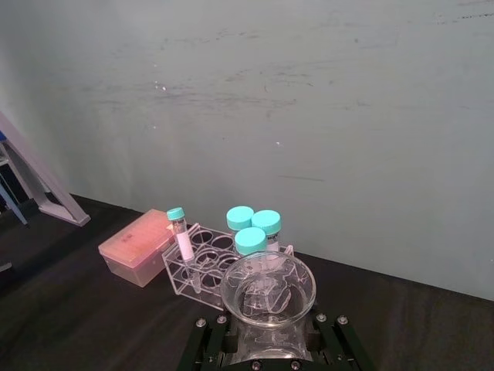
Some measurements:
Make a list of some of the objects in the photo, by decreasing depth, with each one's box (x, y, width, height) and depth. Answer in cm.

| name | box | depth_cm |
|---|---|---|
| pink plastic box | [99, 209, 75, 79] | 43.9 |
| tube with teal cap | [167, 207, 34, 87] | 38.9 |
| tube with teal cap | [226, 206, 28, 33] | 35.9 |
| tube with teal cap | [252, 210, 30, 41] | 34.3 |
| tube with teal cap | [235, 227, 32, 29] | 32.1 |

